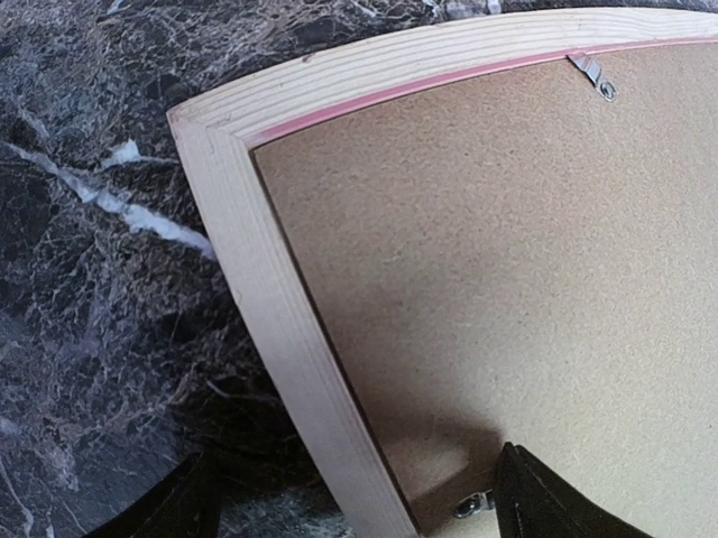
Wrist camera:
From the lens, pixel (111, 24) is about 8.7 centimeters away.
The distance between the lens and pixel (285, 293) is 9.2 centimeters.
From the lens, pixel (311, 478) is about 10.0 centimeters away.
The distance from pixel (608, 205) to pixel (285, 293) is 10.6 centimeters.
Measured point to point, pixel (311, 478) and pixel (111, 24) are 15.1 centimeters apart.
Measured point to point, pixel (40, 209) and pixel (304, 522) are 12.2 centimeters apart.
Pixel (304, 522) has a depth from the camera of 9.9 centimeters.
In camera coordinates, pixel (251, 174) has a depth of 9.1 centimeters.
